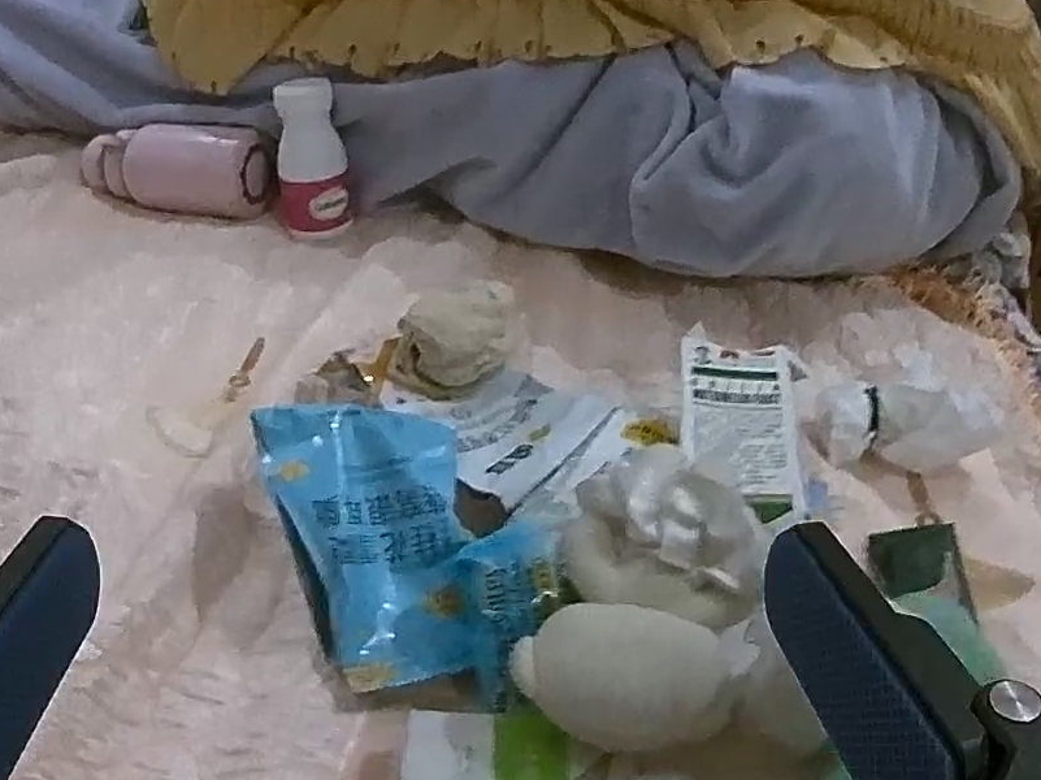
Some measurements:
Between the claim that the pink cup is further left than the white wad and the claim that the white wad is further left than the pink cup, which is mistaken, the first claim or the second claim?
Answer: The second claim
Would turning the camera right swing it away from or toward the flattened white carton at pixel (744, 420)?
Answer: Toward
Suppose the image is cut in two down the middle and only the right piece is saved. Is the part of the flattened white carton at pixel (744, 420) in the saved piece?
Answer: Yes
